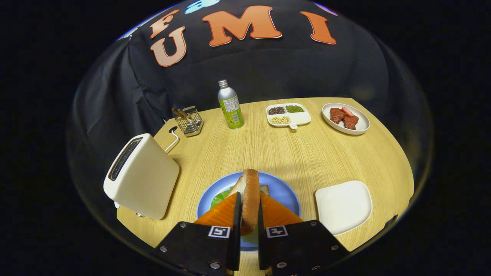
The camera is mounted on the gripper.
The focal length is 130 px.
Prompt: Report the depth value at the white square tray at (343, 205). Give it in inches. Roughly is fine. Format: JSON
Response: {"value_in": 7}

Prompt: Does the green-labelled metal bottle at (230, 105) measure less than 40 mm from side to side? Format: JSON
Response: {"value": false}

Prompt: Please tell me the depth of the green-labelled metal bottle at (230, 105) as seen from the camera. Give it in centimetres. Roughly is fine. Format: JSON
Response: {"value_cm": 38}

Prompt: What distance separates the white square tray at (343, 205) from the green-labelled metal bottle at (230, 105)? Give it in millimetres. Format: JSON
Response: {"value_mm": 440}

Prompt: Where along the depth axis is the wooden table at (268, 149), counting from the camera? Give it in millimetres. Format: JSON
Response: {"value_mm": 349}

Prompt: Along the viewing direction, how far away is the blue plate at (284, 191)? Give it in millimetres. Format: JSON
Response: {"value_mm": 230}

